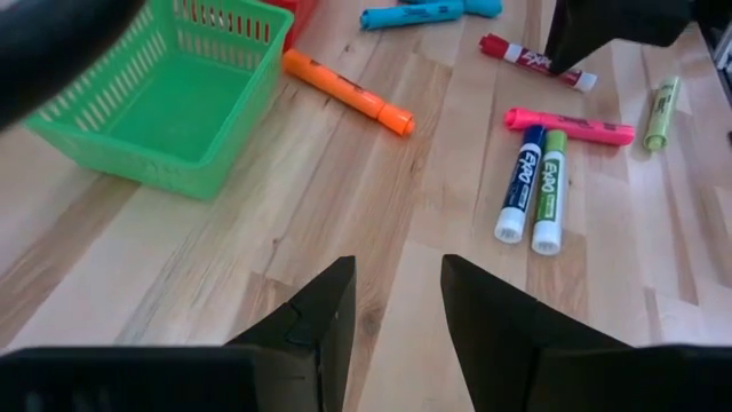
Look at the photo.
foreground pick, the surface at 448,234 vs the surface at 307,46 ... the surface at 448,234
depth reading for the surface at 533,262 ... 0.260 metres
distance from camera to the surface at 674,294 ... 0.268 metres
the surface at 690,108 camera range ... 0.402 metres
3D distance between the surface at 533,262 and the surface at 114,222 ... 0.274 metres
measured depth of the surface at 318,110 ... 0.300 metres
